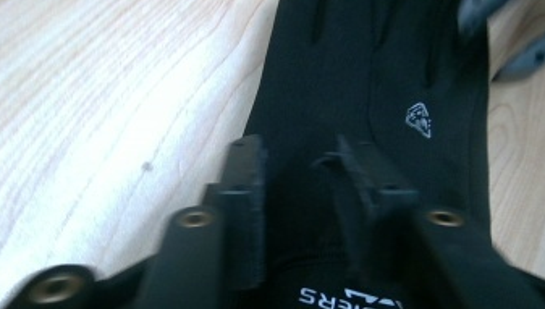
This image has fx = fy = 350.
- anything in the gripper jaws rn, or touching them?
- The jaws are open over a black fabric item, but I can't tell whether they're touching it.
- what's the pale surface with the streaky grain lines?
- a wood-grain tabletop
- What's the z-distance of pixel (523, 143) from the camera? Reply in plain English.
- The camera is 17.0 centimetres from pixel (523, 143).
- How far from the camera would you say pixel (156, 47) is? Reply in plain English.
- About 15.8 centimetres.
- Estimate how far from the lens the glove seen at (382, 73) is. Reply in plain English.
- Roughly 16.0 centimetres.
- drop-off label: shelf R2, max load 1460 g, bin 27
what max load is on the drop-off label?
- The label gives a max load of 1460 g.
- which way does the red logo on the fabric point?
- the logo is white, not red
